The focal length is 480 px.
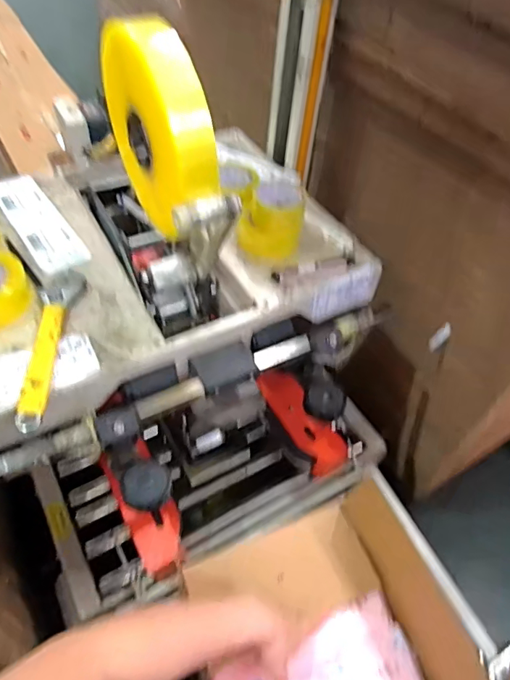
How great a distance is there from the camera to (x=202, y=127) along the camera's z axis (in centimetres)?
55.2

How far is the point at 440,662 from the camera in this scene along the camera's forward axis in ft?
1.94

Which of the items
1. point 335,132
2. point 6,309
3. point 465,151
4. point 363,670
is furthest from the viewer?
point 335,132

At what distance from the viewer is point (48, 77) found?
1.68 meters

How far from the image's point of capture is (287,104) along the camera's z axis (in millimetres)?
989

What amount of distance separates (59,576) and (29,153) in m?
1.06

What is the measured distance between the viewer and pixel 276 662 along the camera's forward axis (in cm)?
53.4

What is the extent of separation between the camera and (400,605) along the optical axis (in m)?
0.64

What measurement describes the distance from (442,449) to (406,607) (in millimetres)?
642

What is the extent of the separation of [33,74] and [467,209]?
1533 millimetres

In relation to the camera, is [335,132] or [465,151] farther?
[335,132]

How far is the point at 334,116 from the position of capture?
108.4 cm

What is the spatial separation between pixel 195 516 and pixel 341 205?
0.88 metres

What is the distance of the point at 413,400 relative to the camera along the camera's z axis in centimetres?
120.6

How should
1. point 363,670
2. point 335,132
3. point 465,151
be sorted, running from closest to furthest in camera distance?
point 363,670 < point 465,151 < point 335,132

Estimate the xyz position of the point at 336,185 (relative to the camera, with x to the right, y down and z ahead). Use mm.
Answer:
(194, -364, 1140)

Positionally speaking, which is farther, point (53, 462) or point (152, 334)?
point (53, 462)

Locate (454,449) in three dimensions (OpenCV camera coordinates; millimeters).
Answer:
(503, 275, 1197)

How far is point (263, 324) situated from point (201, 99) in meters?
0.36

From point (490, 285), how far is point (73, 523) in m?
0.91

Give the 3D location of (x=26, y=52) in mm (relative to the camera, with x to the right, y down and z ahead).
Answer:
(-794, -1002, 1714)

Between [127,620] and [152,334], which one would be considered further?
[152,334]

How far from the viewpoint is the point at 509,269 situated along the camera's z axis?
0.83 m
